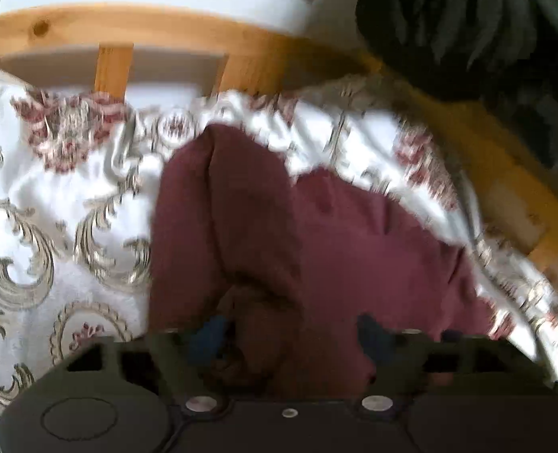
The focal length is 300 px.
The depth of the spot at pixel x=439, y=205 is 40.8cm.
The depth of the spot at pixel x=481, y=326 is 27.8cm.
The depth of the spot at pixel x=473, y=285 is 30.4cm.
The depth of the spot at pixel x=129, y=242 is 22.5cm.
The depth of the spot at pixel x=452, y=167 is 47.9cm.
